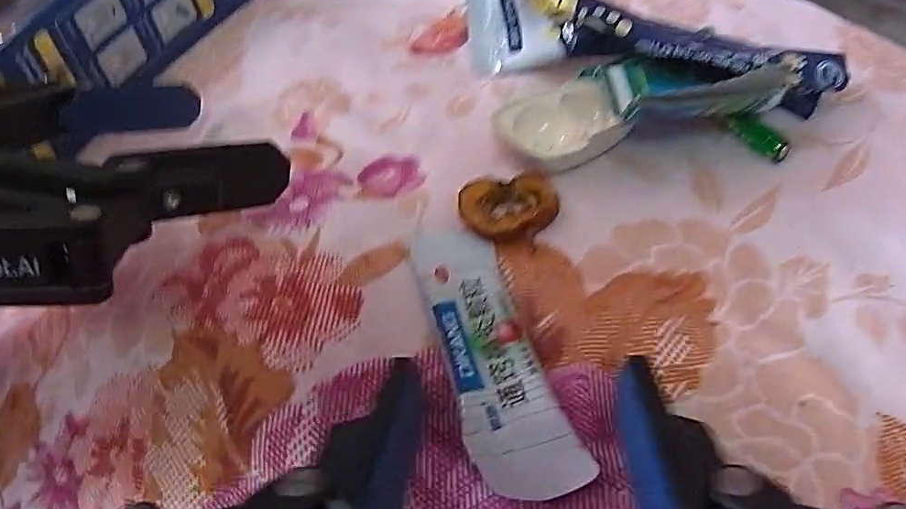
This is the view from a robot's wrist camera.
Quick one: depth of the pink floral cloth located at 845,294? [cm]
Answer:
14.6cm
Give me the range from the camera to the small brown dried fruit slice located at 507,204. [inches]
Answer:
6.5in
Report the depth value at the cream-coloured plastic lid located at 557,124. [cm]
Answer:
18.2cm
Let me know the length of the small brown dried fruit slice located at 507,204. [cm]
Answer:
2.9cm
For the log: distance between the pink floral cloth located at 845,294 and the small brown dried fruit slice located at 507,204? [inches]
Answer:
4.2in
